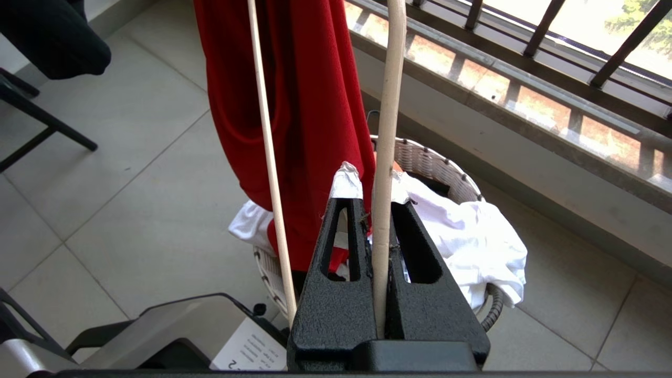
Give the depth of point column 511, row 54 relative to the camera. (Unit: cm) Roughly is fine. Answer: ~69 cm
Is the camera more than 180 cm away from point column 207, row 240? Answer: No
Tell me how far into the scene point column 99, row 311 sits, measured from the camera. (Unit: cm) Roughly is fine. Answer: ~89 cm
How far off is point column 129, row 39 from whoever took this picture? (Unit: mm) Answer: ~1360 mm
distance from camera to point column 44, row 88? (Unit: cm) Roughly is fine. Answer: ~129 cm
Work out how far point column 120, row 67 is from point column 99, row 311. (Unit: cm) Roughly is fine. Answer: ~91 cm
